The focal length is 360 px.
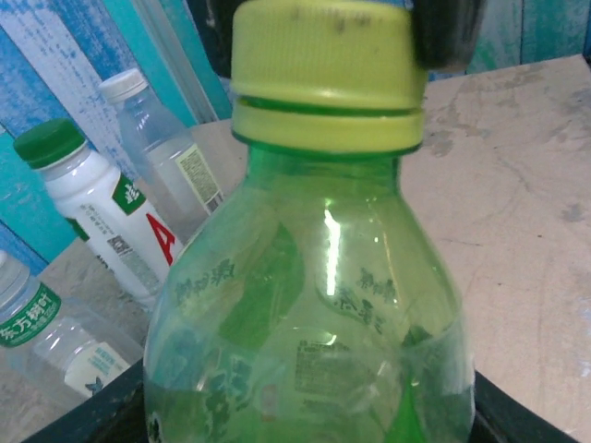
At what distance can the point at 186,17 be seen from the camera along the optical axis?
714 mm

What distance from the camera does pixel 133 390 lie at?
6.9 centimetres

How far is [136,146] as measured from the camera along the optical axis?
352mm

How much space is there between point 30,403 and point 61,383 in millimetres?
164

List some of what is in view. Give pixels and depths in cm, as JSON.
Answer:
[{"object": "white bottle", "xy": [106, 226], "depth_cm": 26.4}, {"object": "yellow-green cap", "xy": [323, 74], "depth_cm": 4.6}, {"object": "green bottle", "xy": [309, 323], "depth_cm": 5.0}]

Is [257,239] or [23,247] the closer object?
[257,239]

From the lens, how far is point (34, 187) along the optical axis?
53.9 cm

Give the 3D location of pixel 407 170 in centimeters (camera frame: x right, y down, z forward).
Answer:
(12.8, -6.0, 41.7)

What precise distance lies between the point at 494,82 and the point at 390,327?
569mm

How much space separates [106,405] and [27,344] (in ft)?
0.673

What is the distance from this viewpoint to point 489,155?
1.273ft

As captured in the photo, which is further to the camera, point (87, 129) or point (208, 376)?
point (87, 129)

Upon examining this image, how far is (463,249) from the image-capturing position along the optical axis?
305 mm

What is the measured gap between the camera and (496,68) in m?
0.589

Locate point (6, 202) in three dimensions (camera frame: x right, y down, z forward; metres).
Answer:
(-0.414, -0.028, 0.508)

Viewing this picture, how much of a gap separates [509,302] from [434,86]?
1.353 feet

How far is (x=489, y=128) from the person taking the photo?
16.72 inches

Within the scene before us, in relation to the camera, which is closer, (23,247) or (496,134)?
(496,134)
